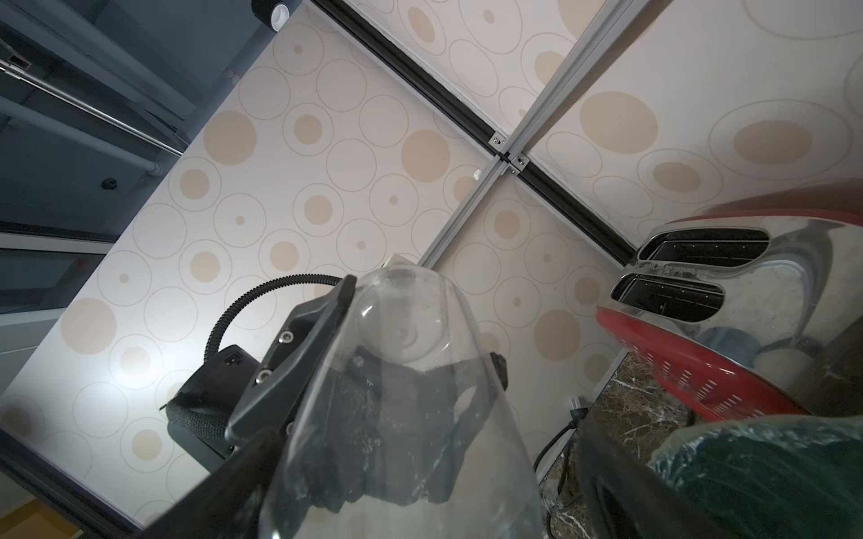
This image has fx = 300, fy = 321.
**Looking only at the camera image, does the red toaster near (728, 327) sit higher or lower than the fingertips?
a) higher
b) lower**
a) higher

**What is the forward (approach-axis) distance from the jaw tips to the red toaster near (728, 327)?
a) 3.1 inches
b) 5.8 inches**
b) 5.8 inches

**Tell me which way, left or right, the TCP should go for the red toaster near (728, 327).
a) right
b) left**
a) right

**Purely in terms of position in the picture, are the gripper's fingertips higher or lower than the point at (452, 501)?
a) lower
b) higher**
b) higher

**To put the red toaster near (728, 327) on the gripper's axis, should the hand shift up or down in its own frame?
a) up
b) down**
b) down

